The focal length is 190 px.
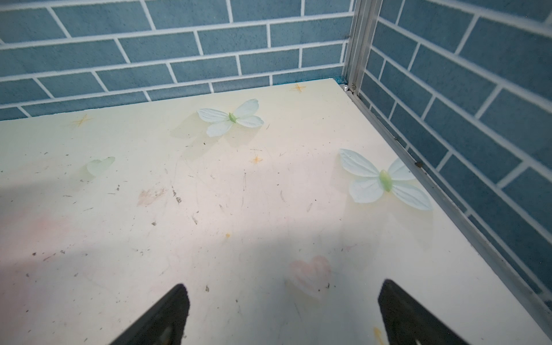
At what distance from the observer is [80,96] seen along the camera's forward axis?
36.1cm

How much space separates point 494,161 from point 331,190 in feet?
0.569

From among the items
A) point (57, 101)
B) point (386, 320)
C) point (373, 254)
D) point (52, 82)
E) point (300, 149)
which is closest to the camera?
point (386, 320)

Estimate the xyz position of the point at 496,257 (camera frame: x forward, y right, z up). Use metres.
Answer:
(0.220, 0.249, -0.084)

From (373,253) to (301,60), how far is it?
0.326 metres

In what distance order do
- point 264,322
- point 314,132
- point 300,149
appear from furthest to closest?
point 314,132, point 300,149, point 264,322

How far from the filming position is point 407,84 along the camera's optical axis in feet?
0.991

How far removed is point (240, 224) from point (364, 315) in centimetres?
13.0

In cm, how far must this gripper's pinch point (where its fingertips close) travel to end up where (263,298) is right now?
7.8

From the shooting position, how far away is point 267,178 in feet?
0.793

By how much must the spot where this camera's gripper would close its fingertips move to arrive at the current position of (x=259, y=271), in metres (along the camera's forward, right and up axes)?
(0.078, -0.017, -0.027)

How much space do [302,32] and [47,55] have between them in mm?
417

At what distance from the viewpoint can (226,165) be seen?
25.6 cm

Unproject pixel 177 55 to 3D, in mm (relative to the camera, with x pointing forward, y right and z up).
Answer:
(333, -173, 197)

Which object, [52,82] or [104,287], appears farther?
[52,82]

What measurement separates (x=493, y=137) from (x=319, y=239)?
0.692ft

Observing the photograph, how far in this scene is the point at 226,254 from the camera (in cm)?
18.3

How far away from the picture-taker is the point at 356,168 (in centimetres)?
25.1

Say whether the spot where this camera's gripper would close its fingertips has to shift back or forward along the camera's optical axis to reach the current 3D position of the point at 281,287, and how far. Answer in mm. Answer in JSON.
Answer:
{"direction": "forward", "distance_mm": 70}

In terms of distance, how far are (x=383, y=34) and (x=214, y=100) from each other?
1.034 feet

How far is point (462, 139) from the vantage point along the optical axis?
23.6 cm

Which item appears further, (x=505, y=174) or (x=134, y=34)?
(x=134, y=34)

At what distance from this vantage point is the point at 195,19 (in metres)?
0.302

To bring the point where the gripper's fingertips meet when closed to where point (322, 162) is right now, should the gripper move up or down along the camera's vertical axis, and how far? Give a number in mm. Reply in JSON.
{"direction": "up", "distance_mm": 71}

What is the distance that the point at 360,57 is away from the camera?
0.368m

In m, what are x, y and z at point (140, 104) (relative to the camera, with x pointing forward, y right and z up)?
(0.358, -0.255, 0.129)

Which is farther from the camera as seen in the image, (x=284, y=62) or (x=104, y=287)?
(x=284, y=62)
